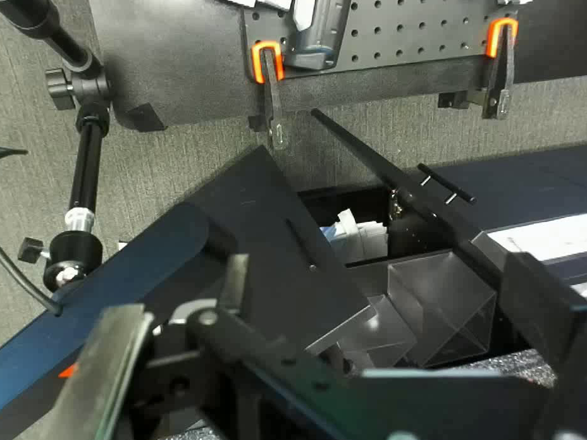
* **greater camera distance (point [462, 121], point [240, 37]):** Point [462, 121].
* **point [207, 284] camera distance:** 8.7 inches.
* **black clamped table visible:** True.
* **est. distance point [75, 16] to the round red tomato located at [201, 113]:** Round red tomato not visible.
